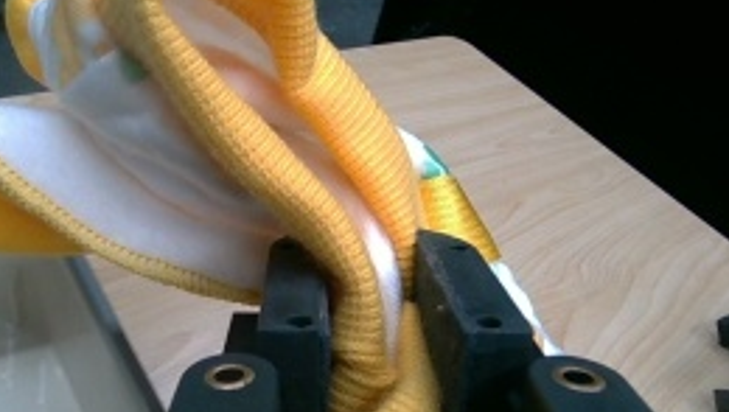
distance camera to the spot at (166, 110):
0.094 meters
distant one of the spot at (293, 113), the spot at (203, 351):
the spot at (203, 351)
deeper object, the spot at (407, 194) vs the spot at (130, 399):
the spot at (130, 399)
